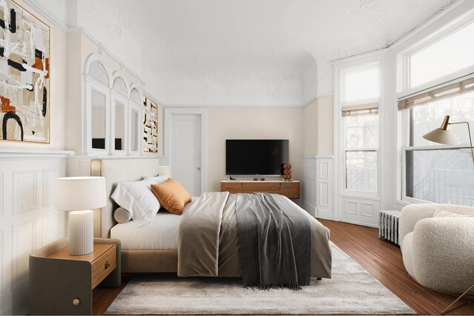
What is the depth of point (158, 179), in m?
3.174
